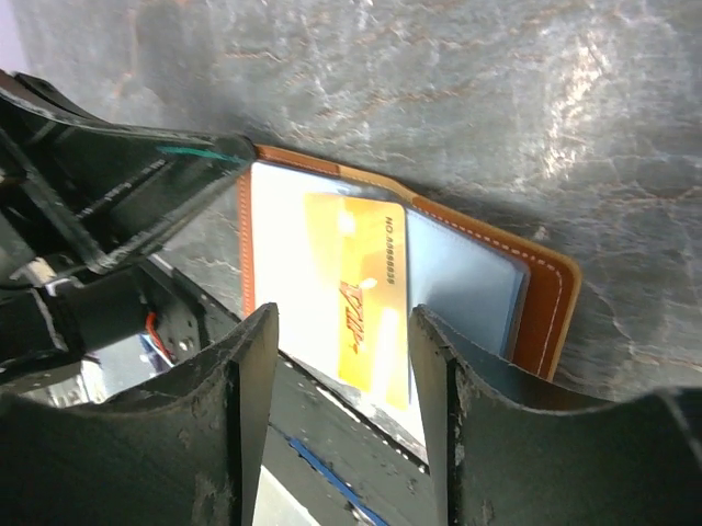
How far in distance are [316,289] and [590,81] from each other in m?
0.126

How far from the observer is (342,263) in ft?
0.565

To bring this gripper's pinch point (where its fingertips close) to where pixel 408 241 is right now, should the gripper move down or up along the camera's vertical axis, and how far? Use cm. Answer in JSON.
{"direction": "up", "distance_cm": 2.5}

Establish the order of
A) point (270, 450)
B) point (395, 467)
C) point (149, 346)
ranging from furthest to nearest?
1. point (149, 346)
2. point (270, 450)
3. point (395, 467)

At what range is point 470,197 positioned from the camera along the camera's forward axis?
140 mm

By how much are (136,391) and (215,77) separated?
0.185m

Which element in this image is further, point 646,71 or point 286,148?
point 286,148

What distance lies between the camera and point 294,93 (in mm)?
182

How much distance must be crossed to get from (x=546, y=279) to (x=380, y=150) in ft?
0.246

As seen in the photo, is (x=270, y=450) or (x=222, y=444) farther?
(x=270, y=450)

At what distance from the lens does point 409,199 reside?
0.496 ft

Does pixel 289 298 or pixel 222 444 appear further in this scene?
pixel 289 298

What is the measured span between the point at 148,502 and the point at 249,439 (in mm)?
43

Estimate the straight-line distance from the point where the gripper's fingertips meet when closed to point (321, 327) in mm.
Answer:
49

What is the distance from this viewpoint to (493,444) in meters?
0.063

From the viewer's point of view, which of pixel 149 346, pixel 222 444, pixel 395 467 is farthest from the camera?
pixel 149 346

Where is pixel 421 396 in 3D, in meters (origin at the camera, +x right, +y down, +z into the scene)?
(0.021, 0.037, 0.121)

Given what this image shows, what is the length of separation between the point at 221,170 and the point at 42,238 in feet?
0.274

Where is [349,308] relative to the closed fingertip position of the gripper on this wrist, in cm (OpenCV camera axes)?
(0.2, 0.1, 2.8)

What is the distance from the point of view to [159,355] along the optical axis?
42.7cm

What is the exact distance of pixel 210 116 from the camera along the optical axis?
23.2cm

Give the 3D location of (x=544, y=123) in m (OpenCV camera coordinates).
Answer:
(0.054, -0.039, 0.118)

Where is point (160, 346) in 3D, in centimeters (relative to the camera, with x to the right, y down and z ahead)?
(-16.2, 7.1, 36.8)

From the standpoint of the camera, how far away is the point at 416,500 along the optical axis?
0.685 ft

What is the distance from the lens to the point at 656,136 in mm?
102

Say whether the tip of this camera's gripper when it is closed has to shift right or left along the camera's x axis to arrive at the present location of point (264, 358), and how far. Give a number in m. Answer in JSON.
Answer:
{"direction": "left", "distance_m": 0.021}

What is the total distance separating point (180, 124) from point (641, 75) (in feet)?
0.773
